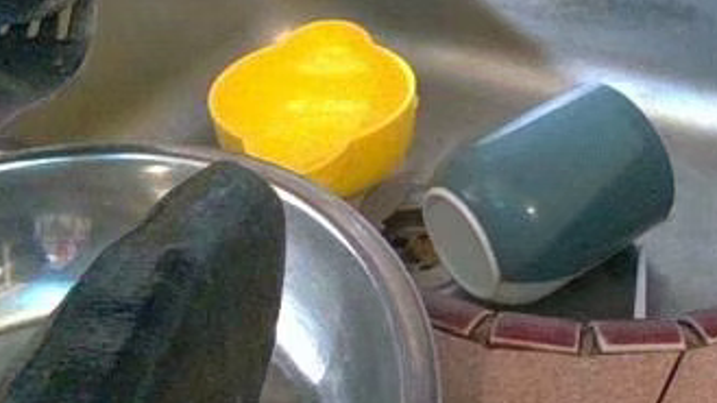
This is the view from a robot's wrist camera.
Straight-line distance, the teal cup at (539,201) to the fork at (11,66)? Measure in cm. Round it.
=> Measured point to point, the teal cup at (539,201) and the fork at (11,66) are 24 cm apart.
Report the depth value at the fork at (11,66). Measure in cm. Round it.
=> The range from the camera to the fork at (11,66) is 18 cm.
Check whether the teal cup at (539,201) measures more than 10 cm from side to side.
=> No.
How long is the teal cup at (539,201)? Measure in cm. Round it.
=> At its longest, the teal cup at (539,201) measures roughly 11 cm.
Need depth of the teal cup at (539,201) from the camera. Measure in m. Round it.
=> In camera coordinates, the teal cup at (539,201) has a depth of 0.38 m.
